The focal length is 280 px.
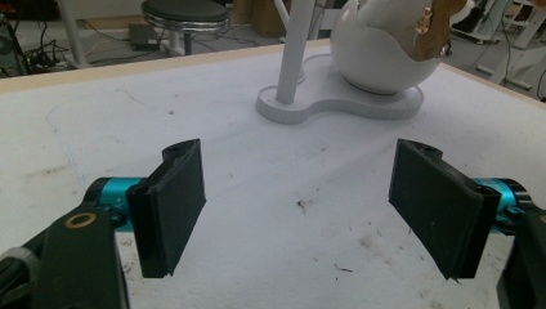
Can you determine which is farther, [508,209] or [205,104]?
[205,104]

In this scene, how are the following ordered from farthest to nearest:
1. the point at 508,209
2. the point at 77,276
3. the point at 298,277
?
1. the point at 298,277
2. the point at 508,209
3. the point at 77,276

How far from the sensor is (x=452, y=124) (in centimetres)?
35.9

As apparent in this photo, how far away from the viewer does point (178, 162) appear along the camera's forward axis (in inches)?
3.18

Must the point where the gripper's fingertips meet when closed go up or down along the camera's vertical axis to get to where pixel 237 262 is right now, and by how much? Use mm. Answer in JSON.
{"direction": "down", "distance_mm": 56}

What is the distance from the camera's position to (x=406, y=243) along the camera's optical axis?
19.6 cm

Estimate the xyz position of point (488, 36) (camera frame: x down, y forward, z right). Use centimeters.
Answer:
(-147.9, 347.3, 269.9)

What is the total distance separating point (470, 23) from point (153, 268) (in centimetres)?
461.4

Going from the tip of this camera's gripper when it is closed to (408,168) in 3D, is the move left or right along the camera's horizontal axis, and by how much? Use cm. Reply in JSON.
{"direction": "right", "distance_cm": 3.8}

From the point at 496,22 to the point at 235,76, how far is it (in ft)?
14.438

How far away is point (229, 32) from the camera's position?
2629mm

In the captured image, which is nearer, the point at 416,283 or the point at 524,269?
the point at 524,269

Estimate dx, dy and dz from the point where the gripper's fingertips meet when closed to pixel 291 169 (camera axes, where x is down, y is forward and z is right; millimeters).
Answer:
(5, 125, 6)

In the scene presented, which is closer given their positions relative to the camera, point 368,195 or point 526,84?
point 368,195

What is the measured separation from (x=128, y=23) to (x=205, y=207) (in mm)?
2438

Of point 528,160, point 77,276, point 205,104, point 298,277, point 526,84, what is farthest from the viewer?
point 526,84

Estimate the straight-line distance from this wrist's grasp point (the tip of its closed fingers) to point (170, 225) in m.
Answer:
0.055

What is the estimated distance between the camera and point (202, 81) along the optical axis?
337 mm

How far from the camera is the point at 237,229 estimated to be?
0.600 ft

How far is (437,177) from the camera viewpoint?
0.083 m

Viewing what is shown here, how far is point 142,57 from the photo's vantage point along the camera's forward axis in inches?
73.20

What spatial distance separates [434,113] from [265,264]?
1.068 feet

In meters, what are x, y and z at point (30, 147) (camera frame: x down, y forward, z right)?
(-0.005, 0.210, -0.184)

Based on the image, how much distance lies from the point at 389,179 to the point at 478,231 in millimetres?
185

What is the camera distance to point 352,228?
199mm

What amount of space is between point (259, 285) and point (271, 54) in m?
0.376

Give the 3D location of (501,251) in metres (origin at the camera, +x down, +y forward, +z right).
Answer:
(0.072, 0.204, 0.168)
